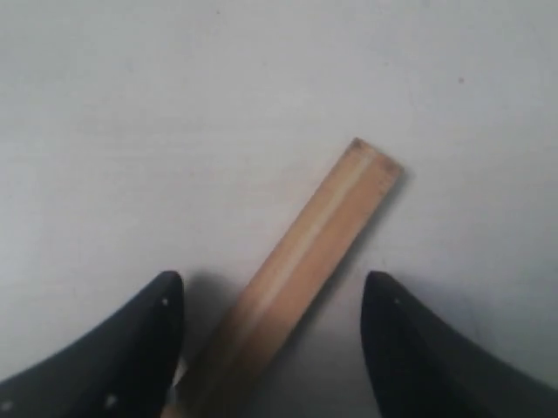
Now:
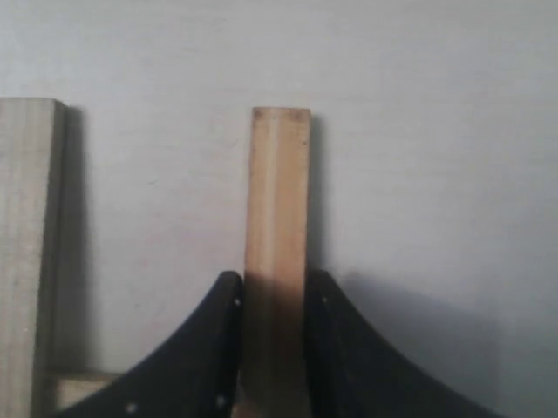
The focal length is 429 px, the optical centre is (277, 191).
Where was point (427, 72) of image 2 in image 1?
out of view
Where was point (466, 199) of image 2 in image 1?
out of view
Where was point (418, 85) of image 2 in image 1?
out of view
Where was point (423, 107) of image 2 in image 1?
out of view
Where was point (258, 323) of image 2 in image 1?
on the gripper
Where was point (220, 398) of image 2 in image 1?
on the gripper
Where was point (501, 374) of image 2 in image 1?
out of view
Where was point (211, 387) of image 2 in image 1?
on the gripper
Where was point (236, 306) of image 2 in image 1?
on the gripper
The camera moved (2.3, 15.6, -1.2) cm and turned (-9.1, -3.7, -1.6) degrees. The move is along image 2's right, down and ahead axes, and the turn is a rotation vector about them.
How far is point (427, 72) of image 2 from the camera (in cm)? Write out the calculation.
In image 1: out of view, so can't triangulate
Estimated depth: about 13.6 cm
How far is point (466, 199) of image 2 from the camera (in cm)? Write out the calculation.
In image 1: out of view, so can't triangulate
Estimated depth: about 13.2 cm
